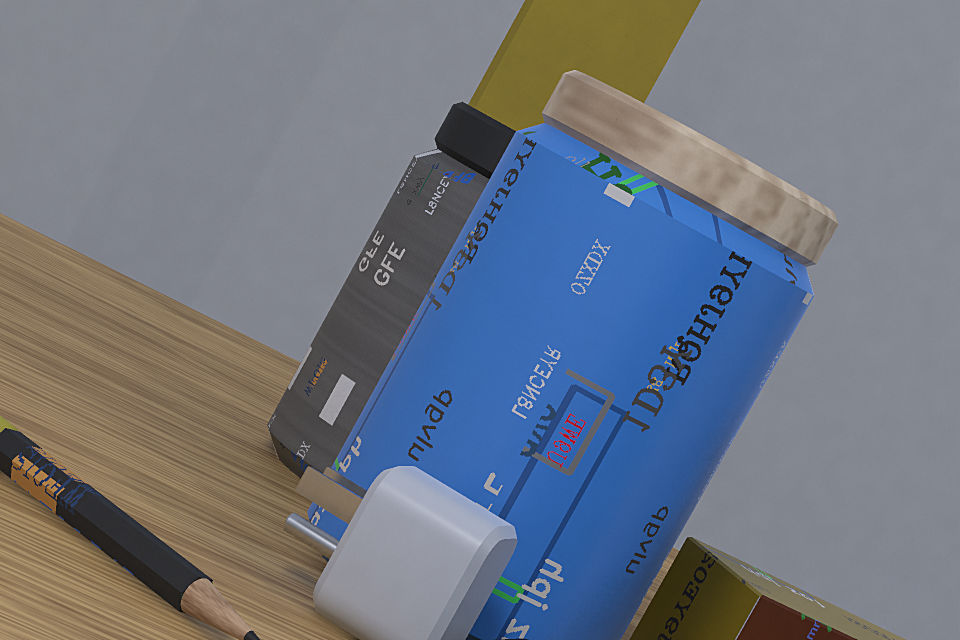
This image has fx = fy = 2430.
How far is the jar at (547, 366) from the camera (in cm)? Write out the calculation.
Real span ~ 8.2 cm
Opposite edges: (424, 298), (719, 462)
Span in pixels = sqrt((719 - 424)**2 + (462 - 298)**2) = 338 px
Distance from the camera = focal length * real span / span in pixels = 2430 * 8.2 / 338 = 59.0 cm
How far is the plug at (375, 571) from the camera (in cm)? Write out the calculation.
Real span ~ 3.8 cm
Opposite edges: (344, 628), (429, 475)
Span in pixels = sqrt((429 - 344)**2 + (628 - 475)**2) = 175 px
Distance from the camera = focal length * real span / span in pixels = 2430 * 3.8 / 175 = 52.8 cm
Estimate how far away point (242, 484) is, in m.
0.626
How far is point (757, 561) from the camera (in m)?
5.080
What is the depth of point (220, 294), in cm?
433.7
